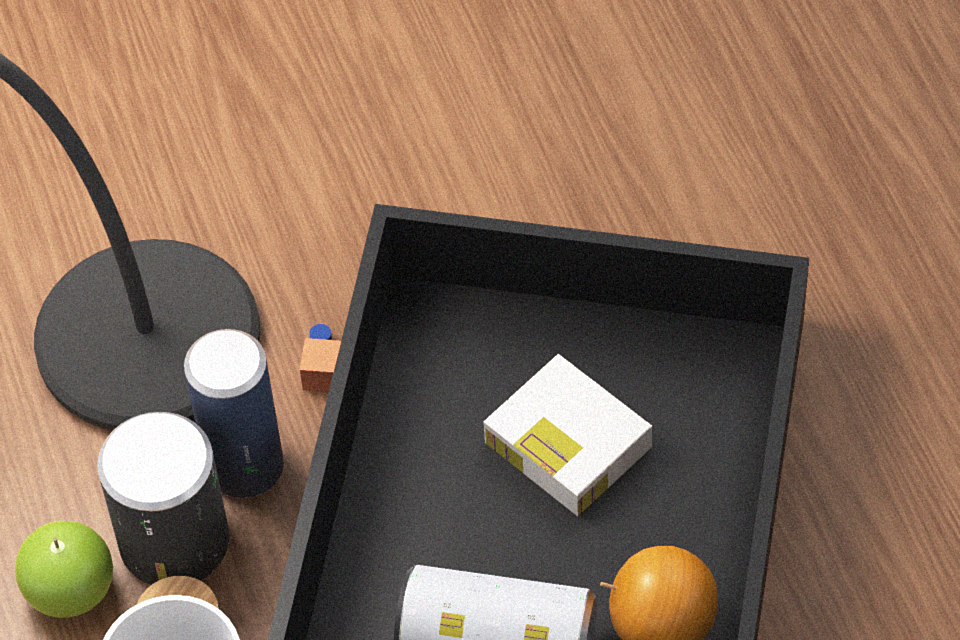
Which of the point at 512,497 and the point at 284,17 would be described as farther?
the point at 284,17

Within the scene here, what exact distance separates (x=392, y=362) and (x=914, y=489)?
0.368m

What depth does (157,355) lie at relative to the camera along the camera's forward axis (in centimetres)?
209.5

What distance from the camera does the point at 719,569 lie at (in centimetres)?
200.1

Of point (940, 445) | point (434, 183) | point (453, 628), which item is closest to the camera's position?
point (453, 628)

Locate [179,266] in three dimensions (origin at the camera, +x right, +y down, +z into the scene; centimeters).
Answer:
(-21.2, -3.8, 213.6)

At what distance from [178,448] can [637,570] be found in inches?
11.94

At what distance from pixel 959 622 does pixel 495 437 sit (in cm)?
33.1

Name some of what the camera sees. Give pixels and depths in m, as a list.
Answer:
- block (318, 364): 2.076 m
- box (568, 434): 2.031 m

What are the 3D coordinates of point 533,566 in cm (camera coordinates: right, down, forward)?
(3.5, 16.3, 200.8)

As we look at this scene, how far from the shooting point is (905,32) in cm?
225.3

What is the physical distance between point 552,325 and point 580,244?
74 mm

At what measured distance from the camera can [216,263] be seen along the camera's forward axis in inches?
84.11

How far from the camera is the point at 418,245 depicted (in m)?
2.105

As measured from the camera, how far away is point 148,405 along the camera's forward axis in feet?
6.798

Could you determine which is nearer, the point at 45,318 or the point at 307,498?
the point at 307,498

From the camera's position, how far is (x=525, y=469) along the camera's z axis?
2.040m

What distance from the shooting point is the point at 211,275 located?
2131 millimetres
